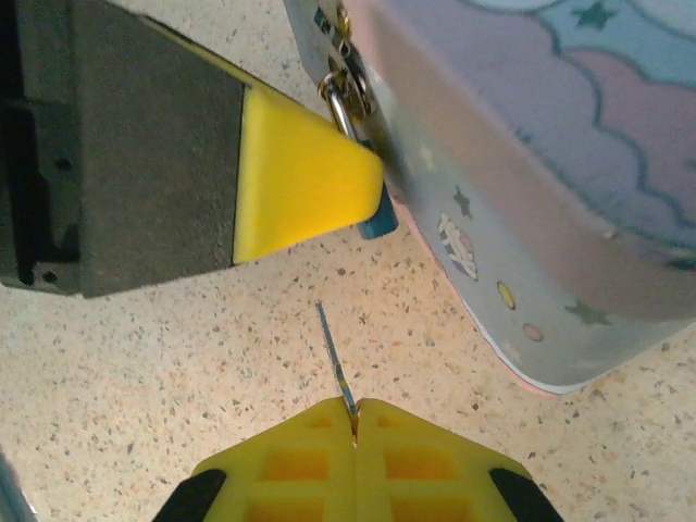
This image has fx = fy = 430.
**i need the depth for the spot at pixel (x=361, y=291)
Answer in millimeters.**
179 millimeters.

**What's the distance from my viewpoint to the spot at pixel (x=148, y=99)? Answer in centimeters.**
Its depth is about 8 centimeters.

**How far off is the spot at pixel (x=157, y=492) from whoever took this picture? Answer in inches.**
8 inches.

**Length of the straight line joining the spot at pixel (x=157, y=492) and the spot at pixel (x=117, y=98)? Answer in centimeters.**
It's about 18 centimeters.

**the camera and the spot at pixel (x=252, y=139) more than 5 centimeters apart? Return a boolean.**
true

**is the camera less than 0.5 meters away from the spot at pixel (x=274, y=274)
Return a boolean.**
true

